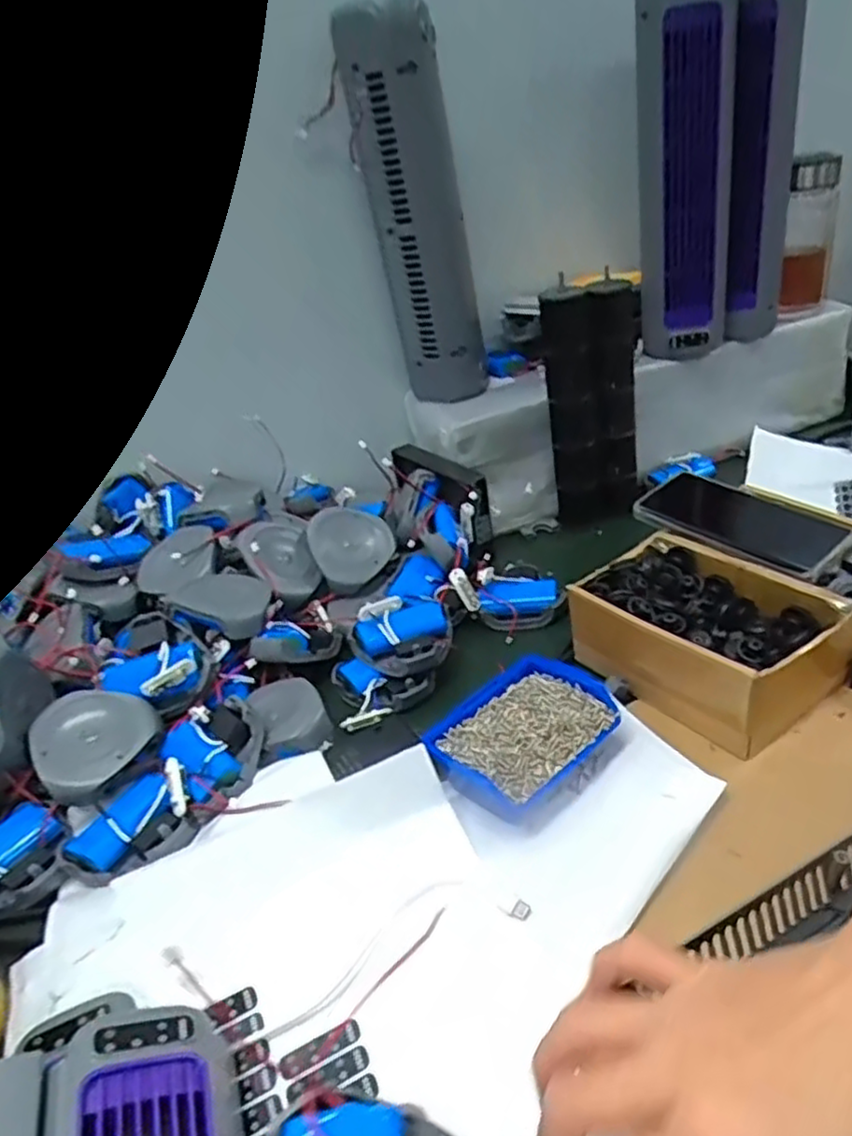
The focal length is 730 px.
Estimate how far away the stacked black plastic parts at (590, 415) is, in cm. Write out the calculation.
Edge pixels: (588, 284), (588, 522)
True size ≈ 22.6 cm
Apparent size = 522 - 284 = 238 px
Depth = focal length * true size / apparent size = 730 * 22.6 / 238 = 69.3 cm
